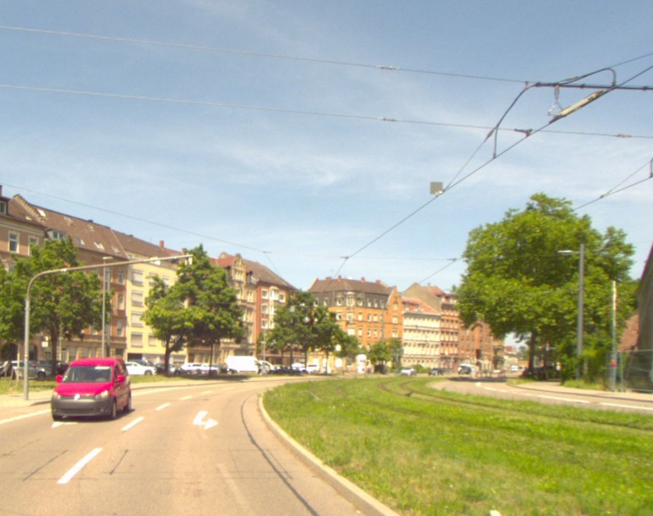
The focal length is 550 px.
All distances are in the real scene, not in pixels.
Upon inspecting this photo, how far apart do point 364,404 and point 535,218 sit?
1604 inches

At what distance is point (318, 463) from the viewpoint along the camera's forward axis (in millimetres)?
8495

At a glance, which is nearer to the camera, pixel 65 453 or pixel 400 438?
pixel 65 453

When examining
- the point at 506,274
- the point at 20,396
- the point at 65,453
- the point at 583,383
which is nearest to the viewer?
the point at 65,453

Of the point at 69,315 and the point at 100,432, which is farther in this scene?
the point at 69,315

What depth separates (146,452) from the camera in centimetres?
929

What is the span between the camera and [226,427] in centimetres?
1392

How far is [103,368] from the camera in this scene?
14903 millimetres

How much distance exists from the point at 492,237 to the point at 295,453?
53136 millimetres

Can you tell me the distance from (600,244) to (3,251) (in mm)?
53770

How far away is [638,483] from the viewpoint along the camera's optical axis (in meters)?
8.30

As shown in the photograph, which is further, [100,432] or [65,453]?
[100,432]

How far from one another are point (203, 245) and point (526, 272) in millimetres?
29728

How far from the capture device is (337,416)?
53.9 feet

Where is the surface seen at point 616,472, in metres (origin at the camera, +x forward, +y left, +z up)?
(9.12, -3.98, -3.17)

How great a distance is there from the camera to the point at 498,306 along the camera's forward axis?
54606 mm

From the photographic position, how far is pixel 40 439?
10656 millimetres

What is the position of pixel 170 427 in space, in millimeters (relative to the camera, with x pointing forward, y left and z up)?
(13683, 4083, -4379)

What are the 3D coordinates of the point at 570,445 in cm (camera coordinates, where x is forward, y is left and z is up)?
(1201, -446, -369)

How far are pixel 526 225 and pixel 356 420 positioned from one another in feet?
150

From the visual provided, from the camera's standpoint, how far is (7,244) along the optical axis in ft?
166

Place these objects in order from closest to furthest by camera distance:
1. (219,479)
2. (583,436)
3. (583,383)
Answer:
(219,479) → (583,436) → (583,383)

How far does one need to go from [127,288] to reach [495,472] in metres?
65.2
